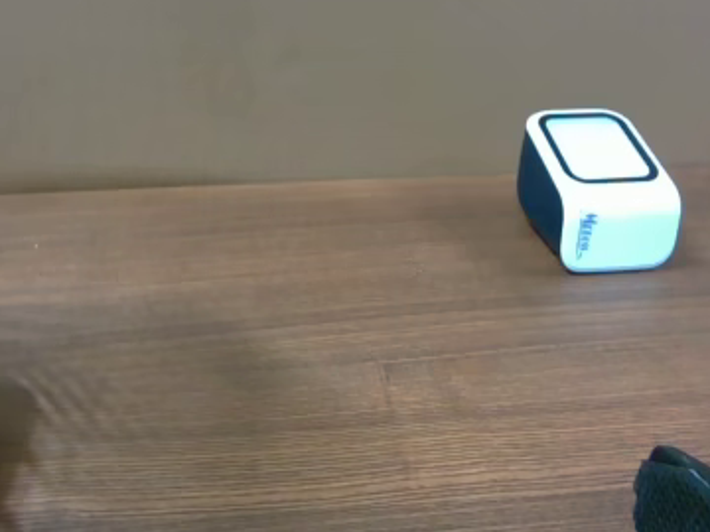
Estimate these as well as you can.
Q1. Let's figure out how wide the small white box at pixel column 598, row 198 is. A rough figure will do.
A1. Roughly 12 cm

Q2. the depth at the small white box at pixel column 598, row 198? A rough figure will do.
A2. Roughly 45 cm

